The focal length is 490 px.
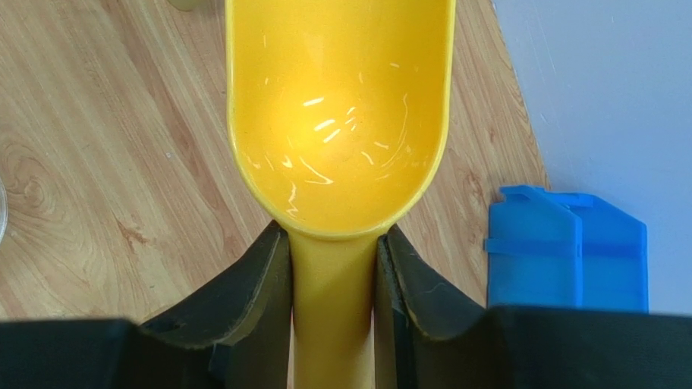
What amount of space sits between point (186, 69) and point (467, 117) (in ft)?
1.084

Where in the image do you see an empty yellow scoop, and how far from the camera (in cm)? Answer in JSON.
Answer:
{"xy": [340, 75], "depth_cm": 13.3}

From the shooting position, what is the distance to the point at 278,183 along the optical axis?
0.130 metres

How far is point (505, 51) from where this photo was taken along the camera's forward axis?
61.5 cm

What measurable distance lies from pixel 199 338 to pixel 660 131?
60.9cm

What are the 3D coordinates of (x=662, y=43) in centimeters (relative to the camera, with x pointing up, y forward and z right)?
(15.5, 50.2, 32.4)

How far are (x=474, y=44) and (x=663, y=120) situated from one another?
22.0cm

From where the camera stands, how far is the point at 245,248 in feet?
1.228

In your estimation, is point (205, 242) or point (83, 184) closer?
point (83, 184)

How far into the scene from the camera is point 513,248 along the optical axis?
0.540 meters

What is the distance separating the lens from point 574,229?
481 millimetres

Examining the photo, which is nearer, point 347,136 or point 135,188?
point 347,136

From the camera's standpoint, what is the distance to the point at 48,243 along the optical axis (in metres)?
0.289

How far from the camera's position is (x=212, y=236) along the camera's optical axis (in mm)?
357

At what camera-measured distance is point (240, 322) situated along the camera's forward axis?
7.5 cm

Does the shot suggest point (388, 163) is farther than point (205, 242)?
No

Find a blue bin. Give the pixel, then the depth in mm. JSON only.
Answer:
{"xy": [563, 246], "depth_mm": 490}

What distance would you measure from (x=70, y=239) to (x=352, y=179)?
0.239 metres

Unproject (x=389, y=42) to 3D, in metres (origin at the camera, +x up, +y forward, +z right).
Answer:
(0.040, 0.128, 0.011)
